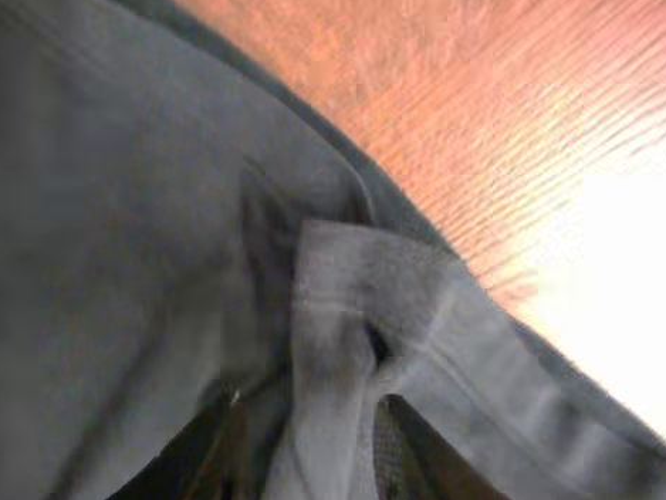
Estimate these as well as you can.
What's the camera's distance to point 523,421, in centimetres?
16.1cm.
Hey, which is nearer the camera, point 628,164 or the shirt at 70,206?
Point 628,164.
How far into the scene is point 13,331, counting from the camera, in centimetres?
18.0cm.
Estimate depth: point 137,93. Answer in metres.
0.150m.
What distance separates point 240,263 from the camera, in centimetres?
16.2cm.
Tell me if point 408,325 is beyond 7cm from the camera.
Yes.
